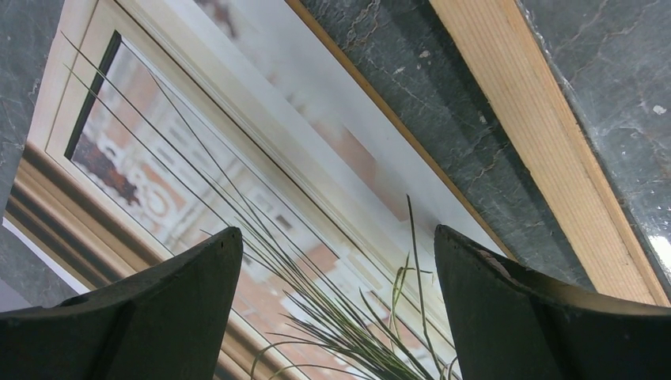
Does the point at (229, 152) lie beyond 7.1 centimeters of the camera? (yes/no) Yes
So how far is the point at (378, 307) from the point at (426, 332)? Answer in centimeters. 3.0
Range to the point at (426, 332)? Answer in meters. 0.188
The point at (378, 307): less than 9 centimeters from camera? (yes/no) No
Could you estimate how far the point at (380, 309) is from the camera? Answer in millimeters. 192
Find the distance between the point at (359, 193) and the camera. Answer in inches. 6.3
